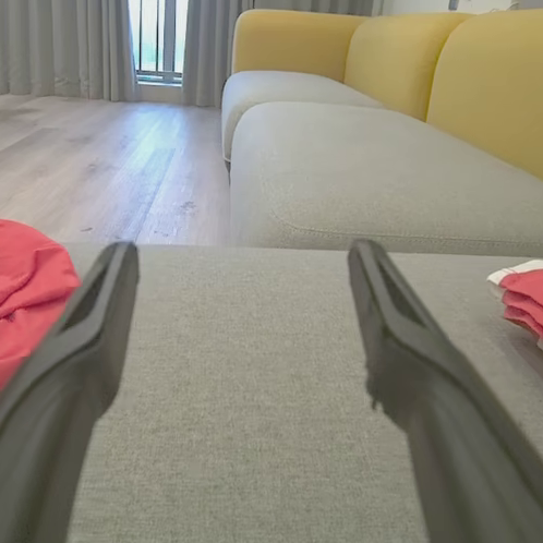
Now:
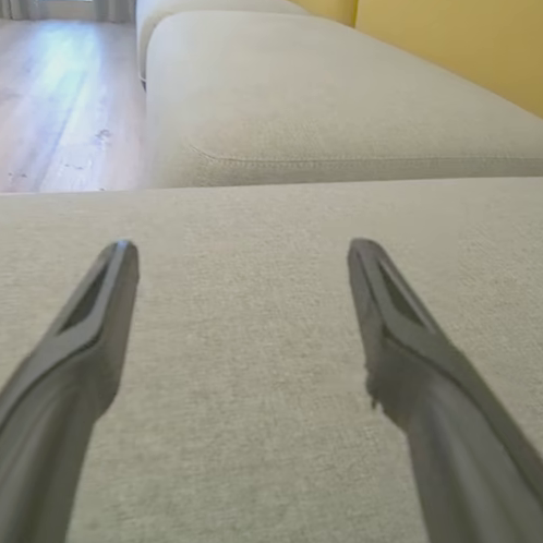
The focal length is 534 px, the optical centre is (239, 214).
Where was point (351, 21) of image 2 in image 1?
[422, 115]
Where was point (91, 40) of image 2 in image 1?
[178, 122]
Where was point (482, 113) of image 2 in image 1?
[538, 204]
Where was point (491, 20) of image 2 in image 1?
out of view
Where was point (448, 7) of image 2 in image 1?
[514, 107]
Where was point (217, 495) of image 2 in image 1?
[308, 433]
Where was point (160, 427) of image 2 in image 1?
[269, 392]
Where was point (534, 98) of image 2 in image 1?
out of view
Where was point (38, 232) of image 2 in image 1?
[171, 269]
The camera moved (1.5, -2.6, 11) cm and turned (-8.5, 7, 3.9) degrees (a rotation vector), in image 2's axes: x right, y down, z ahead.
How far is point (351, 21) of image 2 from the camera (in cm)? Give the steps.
In image 1: (422, 115)
Lens distortion: small
With the camera's turn undone = (422, 115) rotated by (8.5, -7, -3.9) degrees = (348, 25)
Disparity in y = 25 − 21 = 4 px, too small to triangulate
Depth by eye ≈ 166.9 cm
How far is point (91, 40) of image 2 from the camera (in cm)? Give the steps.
In image 1: (178, 122)
Lens distortion: small
With the camera's turn undone = (178, 122) rotated by (8.5, -7, -3.9) degrees = (98, 41)
Disparity in x = 98 − 91 = 7 px, too small to triangulate
Depth by eye ≈ 288.5 cm
